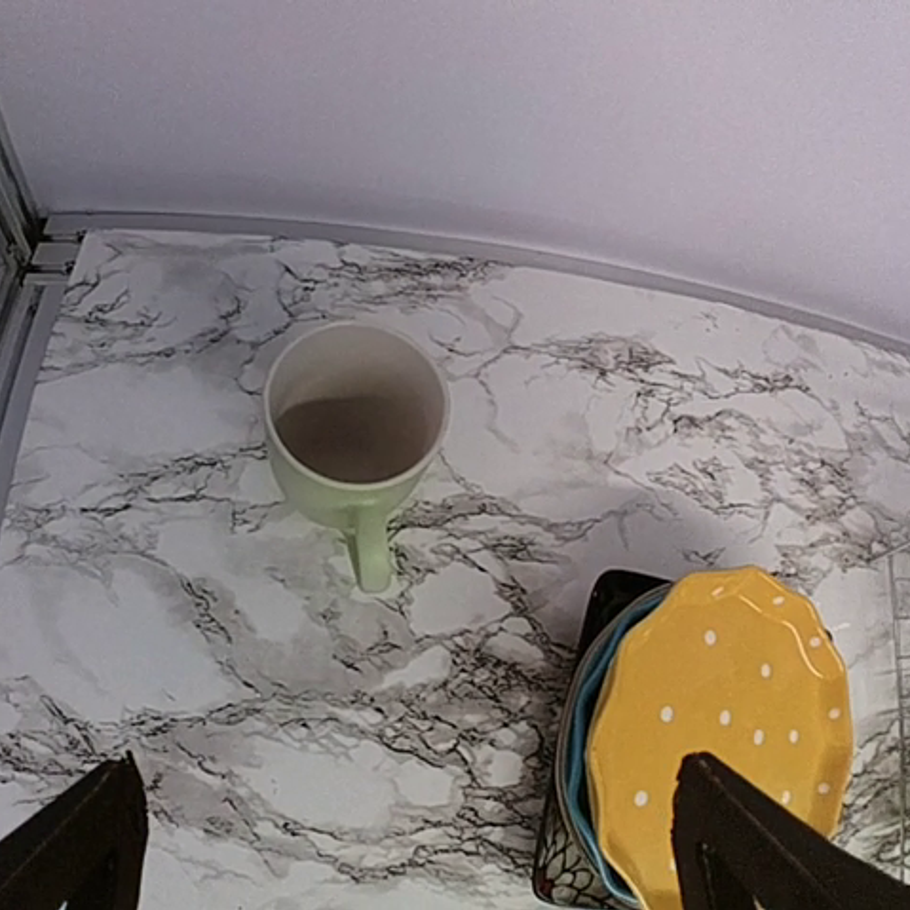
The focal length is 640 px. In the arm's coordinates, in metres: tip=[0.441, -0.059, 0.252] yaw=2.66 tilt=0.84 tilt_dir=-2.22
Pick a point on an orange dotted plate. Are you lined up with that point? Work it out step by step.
Orange dotted plate: pixel (734, 673)
Spot straight below the gripper: (329, 754)
Offset right in the image ≈ 0.211 m
Offset up in the image ≈ 0.028 m
Image right, in the arm's axes = (cos(yaw), sin(yaw)) = (cos(2.66), sin(2.66)) = (-0.886, 0.463)
Image up, in the arm's axes = (-sin(yaw), cos(yaw)) = (-0.463, -0.886)
Move = offset right × image right + offset up × image up = 0.211 × (-0.886, 0.463) + 0.028 × (-0.463, -0.886) = (-0.200, 0.073) m
Target = tip + move = (0.441, -0.059) + (-0.200, 0.073) = (0.241, 0.014) m
Distance to move = √((-0.200)² + 0.073²) = 0.213 m
Lined up (within 0.02 m)? 0.213 ≥ 0.02, so no
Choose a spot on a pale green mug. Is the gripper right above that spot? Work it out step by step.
Pale green mug: pixel (354, 394)
Spot straight below the gripper: (329, 754)
Offset right in the image ≈ 0.006 m
Offset up in the image ≈ 0.176 m
Image right, in the arm's axes = (cos(yaw), sin(yaw)) = (cos(2.66), sin(2.66)) = (-0.886, 0.463)
Image up, in the arm's axes = (-sin(yaw), cos(yaw)) = (-0.463, -0.886)
Move = offset right × image right + offset up × image up = 0.006 × (-0.886, 0.463) + 0.176 × (-0.463, -0.886) = (-0.087, -0.153) m
Target = tip + move = (0.441, -0.059) + (-0.087, -0.153) = (0.354, -0.212) m
Distance to move = √((-0.087)² + (-0.153)²) = 0.176 m
Lined up (within 0.02 m)? 0.176 ≥ 0.02, so no
